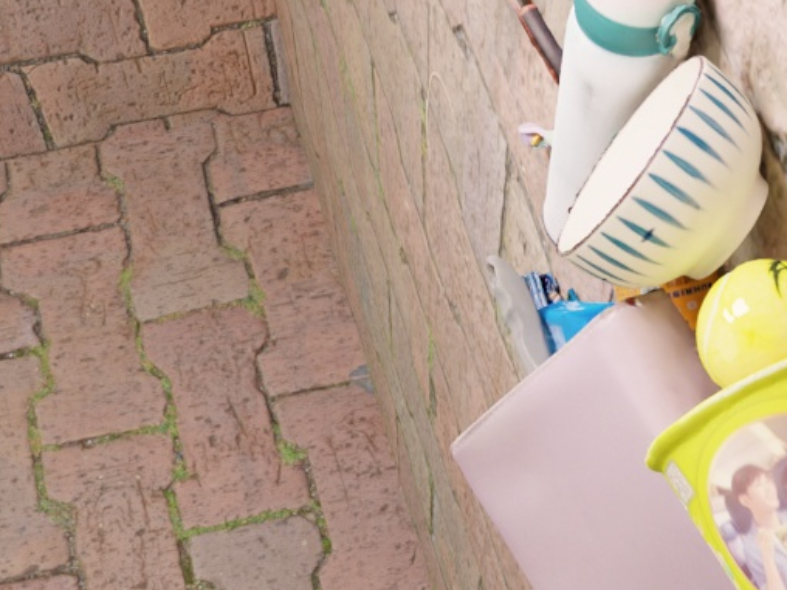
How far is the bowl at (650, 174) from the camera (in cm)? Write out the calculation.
Edge pixels: (733, 83), (597, 278)
Real size ≈ 11.5 cm
Apparent size = √((733 - 597)² + (278 - 83)²) = 238 px
Focal length ≈ 1420 px
Distance from the camera = focal length · real size / apparent size = 1420 · 11.5 / 238 = 68.6 cm
